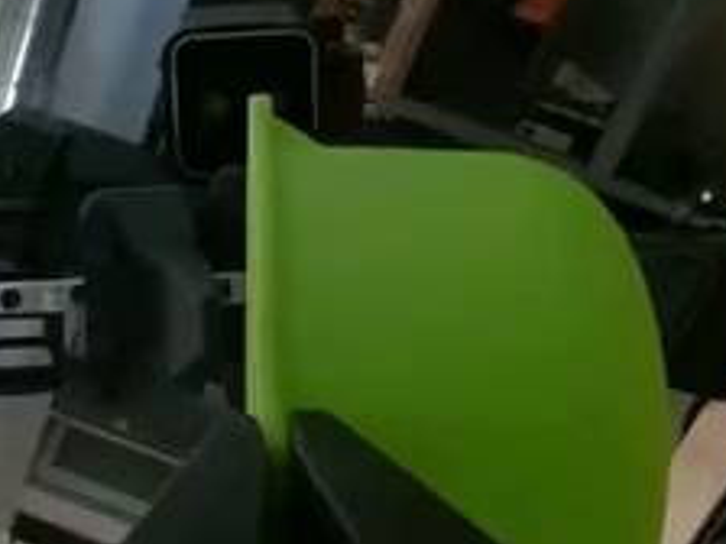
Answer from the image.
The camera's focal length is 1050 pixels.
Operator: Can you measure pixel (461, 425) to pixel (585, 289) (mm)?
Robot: My estimate is 23 mm.
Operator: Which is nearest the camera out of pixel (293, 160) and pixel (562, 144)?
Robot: Should be pixel (293, 160).
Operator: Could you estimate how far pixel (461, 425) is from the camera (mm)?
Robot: Around 116 mm.
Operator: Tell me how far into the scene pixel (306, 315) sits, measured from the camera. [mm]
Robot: Estimated at 114 mm.
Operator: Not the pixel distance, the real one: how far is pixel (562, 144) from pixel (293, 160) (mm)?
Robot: It's about 3359 mm.
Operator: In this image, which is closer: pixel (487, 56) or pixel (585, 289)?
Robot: It looks like pixel (585, 289) is nearer.
